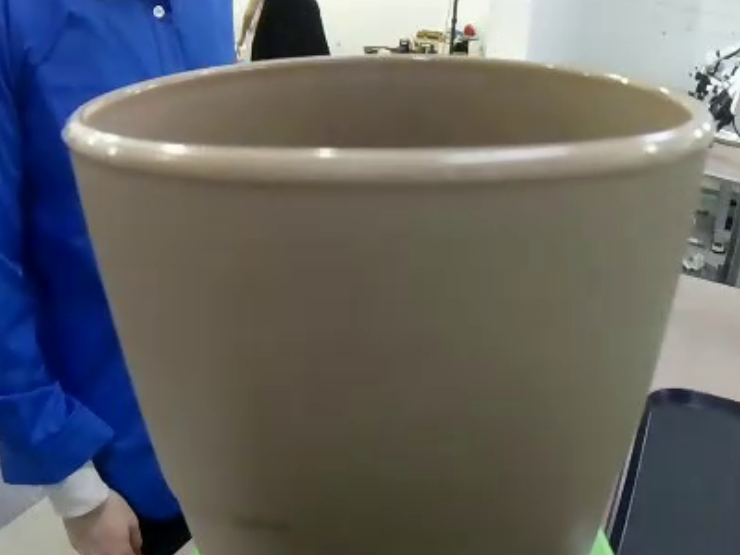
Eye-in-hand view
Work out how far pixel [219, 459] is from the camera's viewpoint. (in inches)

approximately 2.6 inches

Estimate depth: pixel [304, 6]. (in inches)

approximately 152.4 inches

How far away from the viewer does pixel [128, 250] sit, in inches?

approximately 2.3 inches

